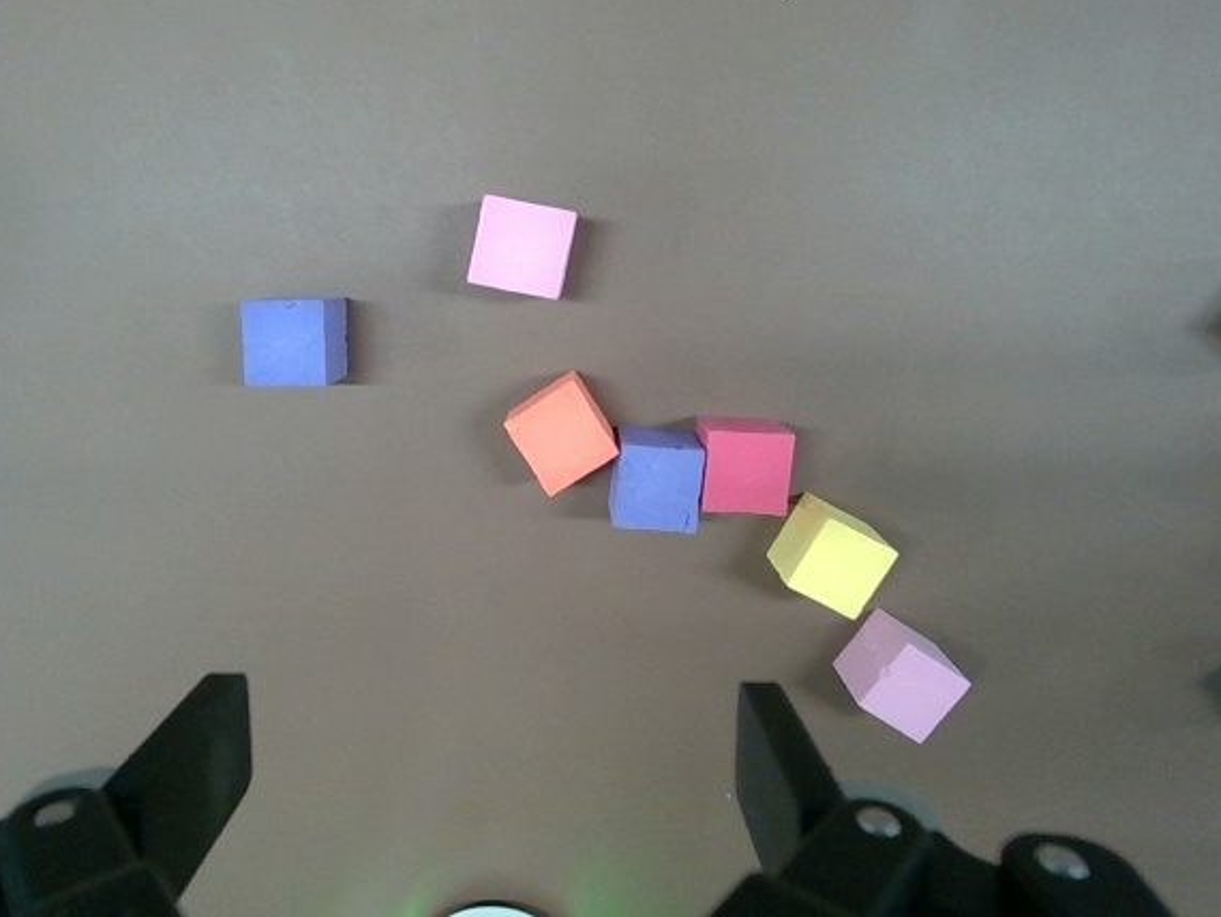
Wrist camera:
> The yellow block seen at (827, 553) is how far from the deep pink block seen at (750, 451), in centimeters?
9.4 centimeters.
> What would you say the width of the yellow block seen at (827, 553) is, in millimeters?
79 millimeters.
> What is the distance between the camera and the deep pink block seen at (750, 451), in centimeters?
57.8 centimeters.
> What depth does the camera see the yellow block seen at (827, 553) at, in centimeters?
58.8 centimeters.
